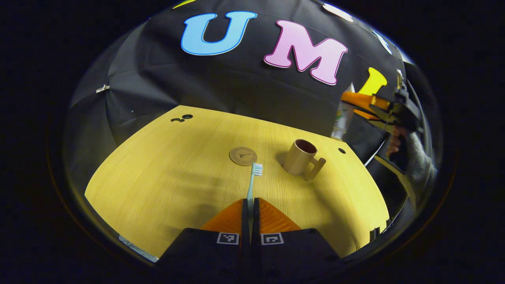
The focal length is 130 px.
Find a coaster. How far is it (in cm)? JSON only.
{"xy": [243, 156], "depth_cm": 41.3}
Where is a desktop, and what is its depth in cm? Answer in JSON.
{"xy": [158, 177], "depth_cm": 25.8}
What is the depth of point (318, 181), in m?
0.386
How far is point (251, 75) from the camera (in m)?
0.483
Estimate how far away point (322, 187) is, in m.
0.362
